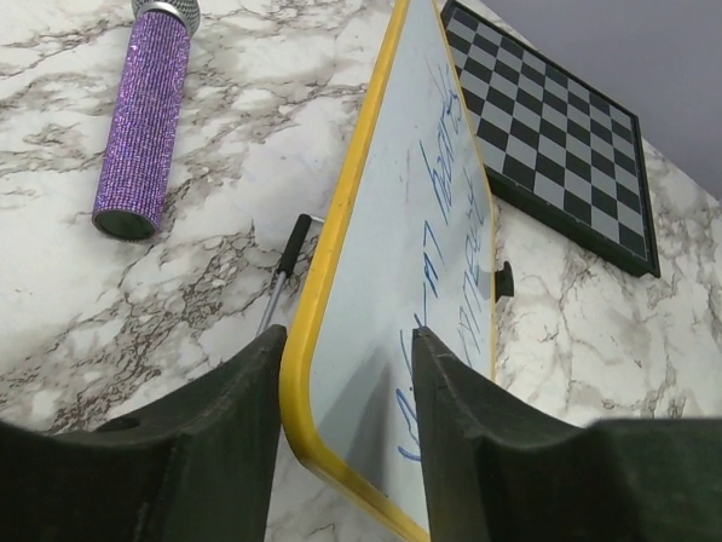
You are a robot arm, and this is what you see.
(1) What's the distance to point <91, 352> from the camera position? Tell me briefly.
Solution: In camera coordinates, point <91, 352> has a depth of 25.3 cm.
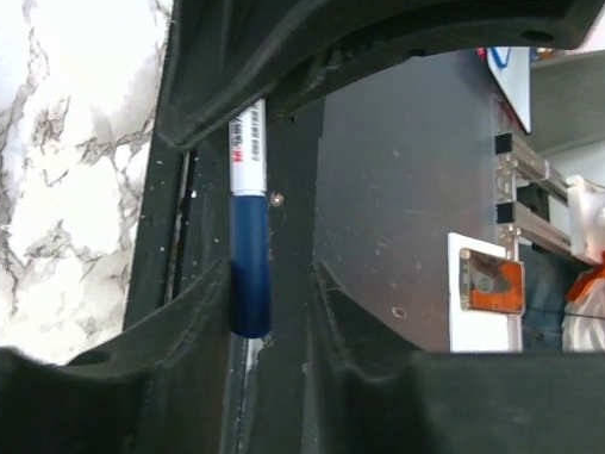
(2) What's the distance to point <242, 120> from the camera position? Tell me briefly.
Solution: In camera coordinates, point <242, 120> has a depth of 13.7 cm.
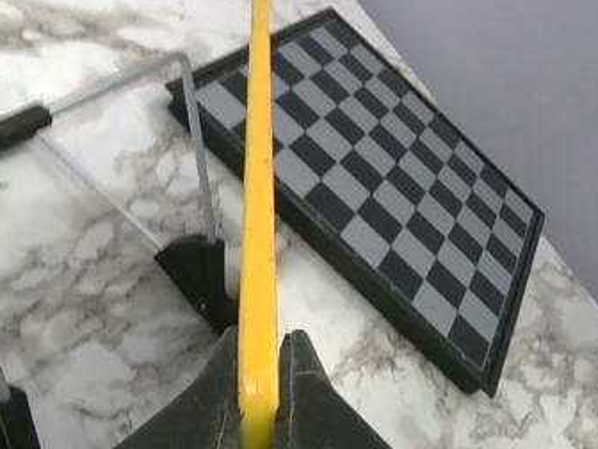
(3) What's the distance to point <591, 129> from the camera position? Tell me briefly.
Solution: In camera coordinates, point <591, 129> has a depth of 76.4 cm.
